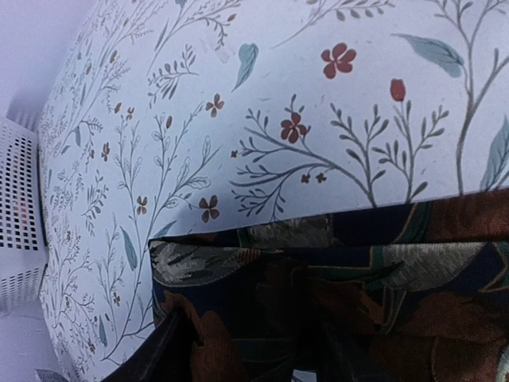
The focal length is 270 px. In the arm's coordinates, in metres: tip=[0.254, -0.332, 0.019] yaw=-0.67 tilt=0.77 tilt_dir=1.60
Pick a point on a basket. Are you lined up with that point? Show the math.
Basket: pixel (24, 254)
Where the gripper would land if lowered straight down: (253, 324)
Error right in the image ≈ -0.361 m
Error up in the image ≈ -0.017 m (measured in the arm's xy plane; from this camera angle, the point appears above the landing spot)
Image right, in the arm's axes = (cos(yaw), sin(yaw)) = (cos(-0.67), sin(-0.67)) = (0.784, -0.621)
Image up, in the arm's axes = (-sin(yaw), cos(yaw)) = (0.621, 0.784)
Move = error right × image right + error up × image up = -0.361 × (0.784, -0.621) + (-0.017) × (0.621, 0.784) = (-0.294, 0.211) m
New position = tip + move = (0.254, -0.332) + (-0.294, 0.211) = (-0.040, -0.121) m
Distance to move = √((-0.294)² + 0.211²) = 0.362 m
Lined up (within 0.02 m)? 0.362 ≥ 0.02, so no
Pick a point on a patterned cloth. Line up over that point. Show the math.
Patterned cloth: pixel (393, 292)
Where the gripper would land if lowered straight down: (253, 324)
Error right in the image ≈ 0.049 m
Error up in the image ≈ 0.015 m
Image right, in the arm's axes = (cos(yaw), sin(yaw)) = (cos(-0.67), sin(-0.67)) = (0.784, -0.621)
Image up, in the arm's axes = (-sin(yaw), cos(yaw)) = (0.621, 0.784)
Move = error right × image right + error up × image up = 0.049 × (0.784, -0.621) + 0.015 × (0.621, 0.784) = (0.048, -0.019) m
New position = tip + move = (0.254, -0.332) + (0.048, -0.019) = (0.302, -0.351) m
Distance to move = √(0.048² + (-0.019)²) = 0.052 m
Lined up to begin with (within 0.02 m)? 0.052 ≥ 0.02, so no
